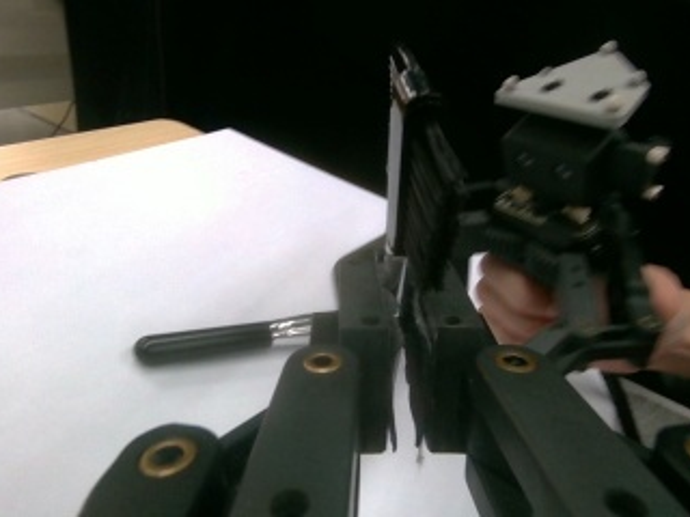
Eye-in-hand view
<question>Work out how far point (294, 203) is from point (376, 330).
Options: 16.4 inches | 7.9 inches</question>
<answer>16.4 inches</answer>
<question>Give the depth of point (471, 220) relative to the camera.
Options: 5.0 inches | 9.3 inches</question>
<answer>9.3 inches</answer>
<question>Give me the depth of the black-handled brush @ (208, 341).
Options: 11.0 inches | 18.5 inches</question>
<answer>11.0 inches</answer>
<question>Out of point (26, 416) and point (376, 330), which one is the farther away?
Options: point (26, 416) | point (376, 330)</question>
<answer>point (26, 416)</answer>
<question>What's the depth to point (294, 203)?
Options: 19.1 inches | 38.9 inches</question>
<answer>19.1 inches</answer>
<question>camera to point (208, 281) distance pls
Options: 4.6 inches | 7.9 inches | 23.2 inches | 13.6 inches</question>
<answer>13.6 inches</answer>
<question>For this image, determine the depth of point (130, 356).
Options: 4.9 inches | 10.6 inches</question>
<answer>10.6 inches</answer>
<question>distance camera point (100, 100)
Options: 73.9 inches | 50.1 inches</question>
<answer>50.1 inches</answer>
